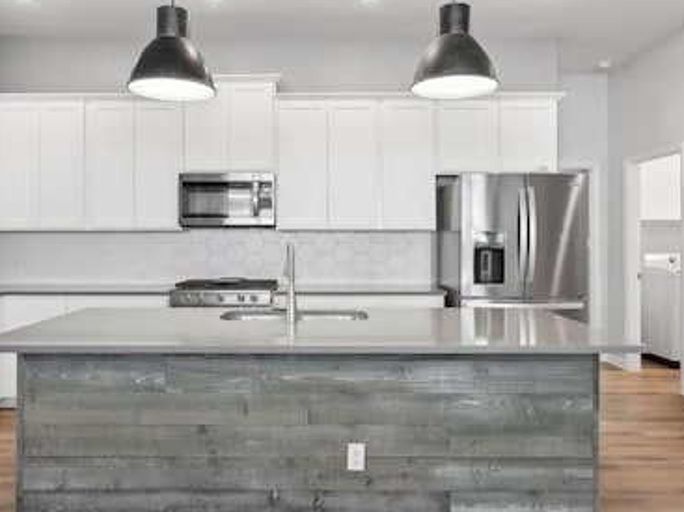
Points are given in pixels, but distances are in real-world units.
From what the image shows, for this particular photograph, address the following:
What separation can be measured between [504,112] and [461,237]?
1129 mm

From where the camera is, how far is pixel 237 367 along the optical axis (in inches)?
110

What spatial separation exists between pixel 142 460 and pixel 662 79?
526 centimetres

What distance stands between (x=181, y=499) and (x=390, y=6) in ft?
11.9

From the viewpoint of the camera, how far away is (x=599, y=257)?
22.1ft

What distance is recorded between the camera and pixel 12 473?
362 centimetres

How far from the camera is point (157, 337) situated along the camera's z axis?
2.60 m

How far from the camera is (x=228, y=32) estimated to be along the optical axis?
541cm

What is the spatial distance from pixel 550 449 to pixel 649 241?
207 inches

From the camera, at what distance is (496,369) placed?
2818mm

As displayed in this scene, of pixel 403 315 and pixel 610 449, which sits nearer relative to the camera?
pixel 403 315

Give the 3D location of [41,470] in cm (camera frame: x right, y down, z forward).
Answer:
(-125, 89, 279)

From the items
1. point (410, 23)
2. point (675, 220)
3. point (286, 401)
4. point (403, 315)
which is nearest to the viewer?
point (286, 401)

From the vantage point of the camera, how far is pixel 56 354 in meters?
2.73

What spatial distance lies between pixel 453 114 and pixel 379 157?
2.21ft

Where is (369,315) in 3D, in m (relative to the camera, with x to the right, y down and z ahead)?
(0.14, 0.29, 3.33)

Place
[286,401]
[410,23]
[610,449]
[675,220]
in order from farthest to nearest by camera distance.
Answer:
[675,220], [410,23], [610,449], [286,401]

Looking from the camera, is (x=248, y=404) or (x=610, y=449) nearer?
(x=248, y=404)

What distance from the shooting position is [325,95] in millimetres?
5184

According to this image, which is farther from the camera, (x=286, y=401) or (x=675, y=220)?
(x=675, y=220)

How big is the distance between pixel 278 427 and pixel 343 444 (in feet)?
0.92

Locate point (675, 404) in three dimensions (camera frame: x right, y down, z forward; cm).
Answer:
(257, 114, 528)

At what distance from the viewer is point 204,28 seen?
17.4 feet
